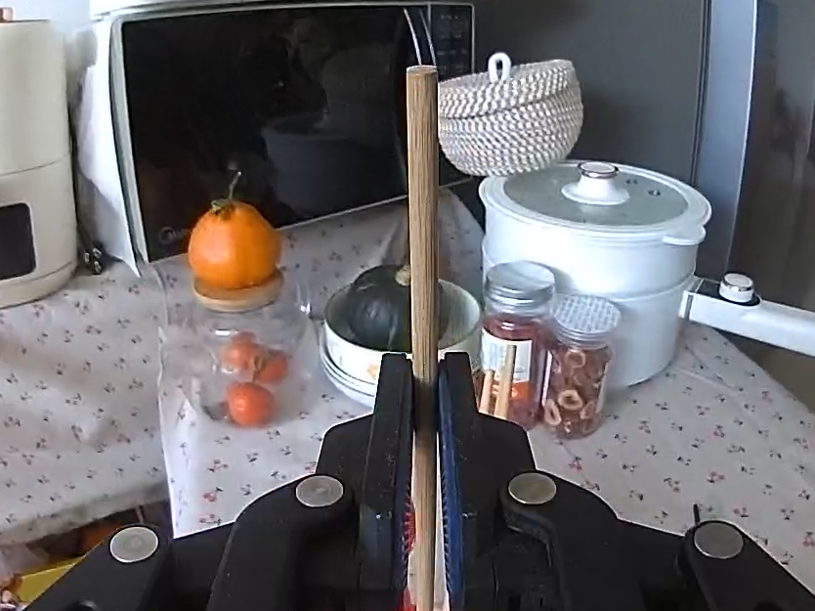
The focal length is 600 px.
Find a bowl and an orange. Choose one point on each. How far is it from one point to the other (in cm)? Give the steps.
Bowl: at (359, 360), depth ≈ 52.5 cm
Orange: at (235, 247), depth ≈ 48.6 cm
Difference across the image ≈ 14.3 cm
Depth difference = 52.5 − 48.6 = 3.9 cm
Straight-line distance = √(difference across the image² + depth difference²) = √(14.3² + 3.9²) = 14.8 cm
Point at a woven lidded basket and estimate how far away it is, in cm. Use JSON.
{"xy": [511, 118], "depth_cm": 59.9}
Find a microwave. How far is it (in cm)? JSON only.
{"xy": [289, 115], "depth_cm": 63.2}
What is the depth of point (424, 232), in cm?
13.9
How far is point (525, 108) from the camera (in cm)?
59.4
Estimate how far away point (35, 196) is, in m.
0.52
